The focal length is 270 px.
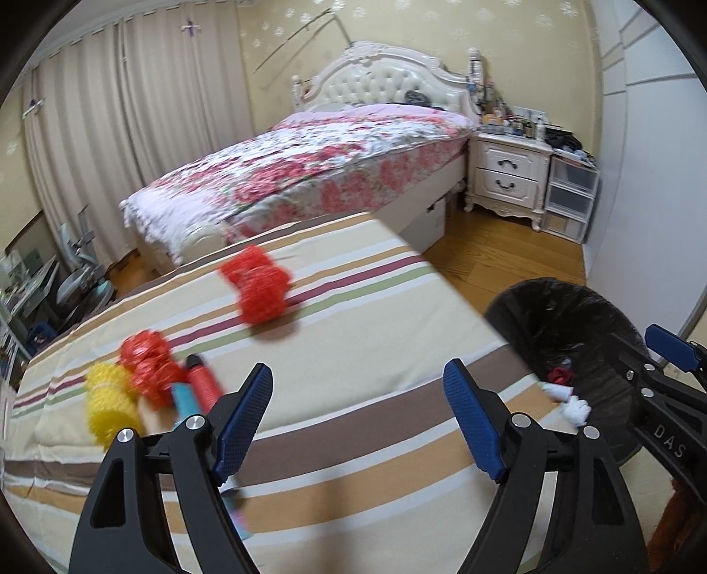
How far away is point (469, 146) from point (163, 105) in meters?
2.736

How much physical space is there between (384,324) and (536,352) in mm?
288

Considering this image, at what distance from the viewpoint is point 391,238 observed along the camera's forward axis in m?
0.295

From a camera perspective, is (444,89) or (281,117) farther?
(281,117)

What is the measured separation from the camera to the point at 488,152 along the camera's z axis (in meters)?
1.337

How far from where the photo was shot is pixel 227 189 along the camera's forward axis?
54.1cm

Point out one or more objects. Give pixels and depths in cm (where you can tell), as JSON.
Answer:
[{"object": "striped bed cover", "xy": [354, 441], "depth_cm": 14.3}, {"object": "blue tube", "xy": [184, 398], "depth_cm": 15.3}, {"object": "red tube", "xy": [203, 382], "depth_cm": 16.0}, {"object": "large red mesh ball", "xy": [256, 287]}]

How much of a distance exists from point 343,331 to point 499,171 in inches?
65.32

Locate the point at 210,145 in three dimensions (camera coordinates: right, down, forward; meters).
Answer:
(-1.558, -1.605, 2.241)

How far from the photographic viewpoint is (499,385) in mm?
153

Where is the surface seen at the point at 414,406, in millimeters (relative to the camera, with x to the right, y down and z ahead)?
(35, 68, 154)

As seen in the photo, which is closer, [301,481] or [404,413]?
[301,481]

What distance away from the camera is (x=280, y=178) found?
0.605 m

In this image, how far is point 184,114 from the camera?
5.996 feet

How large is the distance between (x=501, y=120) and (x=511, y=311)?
5.807ft

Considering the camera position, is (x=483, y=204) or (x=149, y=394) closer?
(x=149, y=394)

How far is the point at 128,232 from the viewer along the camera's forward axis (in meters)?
1.875

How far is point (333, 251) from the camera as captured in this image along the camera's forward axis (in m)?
0.291
